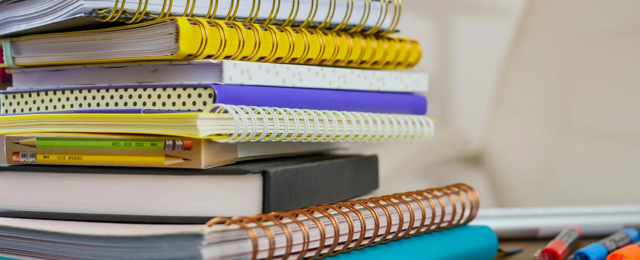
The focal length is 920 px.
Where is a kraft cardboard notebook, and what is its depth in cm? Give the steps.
Pixel: (143, 151)
Endpoints: (5, 151), (343, 145)
Size in the image = √((343 − 5)² + (151 − 145)²) = 338 px
Real size ≈ 17.8 cm
Distance from the camera = focal length × real size / size in the image = 920 × 17.8 / 338 = 48.4 cm
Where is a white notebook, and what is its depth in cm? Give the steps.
Pixel: (220, 75)
Endpoints: (12, 72), (428, 79)
Size in the image = √((428 − 12)² + (79 − 72)²) = 416 px
Real size ≈ 23.5 cm
Distance from the camera = focal length × real size / size in the image = 920 × 23.5 / 416 = 52.0 cm
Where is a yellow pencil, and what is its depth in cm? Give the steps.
Pixel: (95, 158)
Endpoints: (12, 157), (187, 159)
Size in the image = √((187 − 12)² + (159 − 157)²) = 175 px
Real size ≈ 9.2 cm
Distance from the camera = focal length × real size / size in the image = 920 × 9.2 / 175 = 48.4 cm
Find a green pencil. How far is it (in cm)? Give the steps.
Pixel: (106, 143)
Endpoints: (13, 142), (192, 145)
Size in the image = √((192 − 13)² + (145 − 142)²) = 179 px
Real size ≈ 9.3 cm
Distance from the camera = focal length × real size / size in the image = 920 × 9.3 / 179 = 47.8 cm
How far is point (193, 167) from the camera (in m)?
0.467
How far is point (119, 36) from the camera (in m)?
0.493
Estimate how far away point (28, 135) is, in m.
0.507
